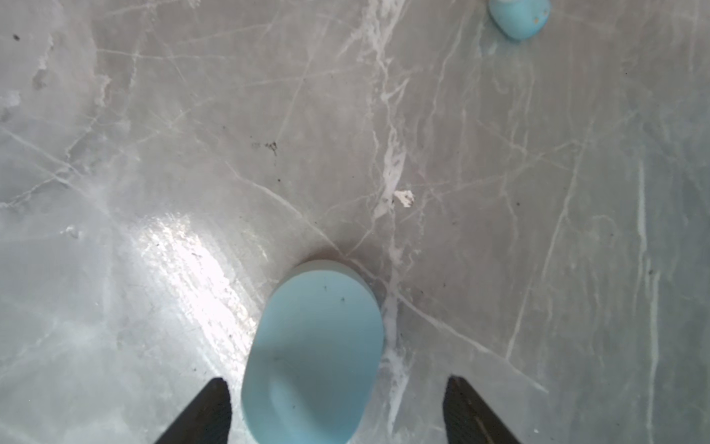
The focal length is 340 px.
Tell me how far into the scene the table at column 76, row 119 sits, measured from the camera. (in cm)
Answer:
Judging by eye, the table at column 76, row 119 is 11.8 cm from the camera.
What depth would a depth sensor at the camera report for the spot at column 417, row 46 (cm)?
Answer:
The depth of the spot at column 417, row 46 is 12.4 cm.
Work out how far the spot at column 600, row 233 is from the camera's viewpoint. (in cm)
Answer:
Relative to the camera, the spot at column 600, row 233 sits at a depth of 13.6 cm.
